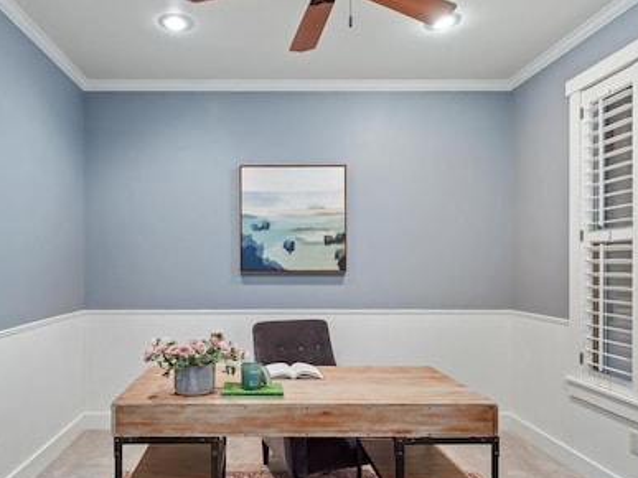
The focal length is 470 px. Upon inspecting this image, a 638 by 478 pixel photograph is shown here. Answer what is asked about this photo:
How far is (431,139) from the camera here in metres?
4.02

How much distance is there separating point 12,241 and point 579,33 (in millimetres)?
3682

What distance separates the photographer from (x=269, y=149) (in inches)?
153

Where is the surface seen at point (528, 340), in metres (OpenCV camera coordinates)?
(1.58, 0.78, 3.69)

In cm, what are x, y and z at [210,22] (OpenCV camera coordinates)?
(-67, -130, 292)

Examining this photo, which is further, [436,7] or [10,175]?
[10,175]

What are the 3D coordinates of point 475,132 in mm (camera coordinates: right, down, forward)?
(1262, -855, 4054)

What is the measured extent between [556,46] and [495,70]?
0.48m

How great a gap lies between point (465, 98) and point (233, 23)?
204 centimetres

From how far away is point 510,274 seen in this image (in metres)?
4.01

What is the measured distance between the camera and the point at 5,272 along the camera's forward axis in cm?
252

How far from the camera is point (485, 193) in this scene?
404cm

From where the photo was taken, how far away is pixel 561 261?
3367 millimetres

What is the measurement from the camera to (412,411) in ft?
6.25

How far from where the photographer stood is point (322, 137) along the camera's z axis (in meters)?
3.93

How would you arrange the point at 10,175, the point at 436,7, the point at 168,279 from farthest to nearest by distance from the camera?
the point at 168,279 → the point at 10,175 → the point at 436,7

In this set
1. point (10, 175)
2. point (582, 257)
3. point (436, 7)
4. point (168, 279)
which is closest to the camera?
point (436, 7)

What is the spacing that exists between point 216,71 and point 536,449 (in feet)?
12.0

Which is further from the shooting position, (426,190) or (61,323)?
(426,190)

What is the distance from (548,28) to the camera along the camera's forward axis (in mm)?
3207

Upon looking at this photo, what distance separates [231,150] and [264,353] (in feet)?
5.82

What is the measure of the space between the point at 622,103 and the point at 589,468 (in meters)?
2.17

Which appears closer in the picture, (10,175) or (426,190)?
(10,175)
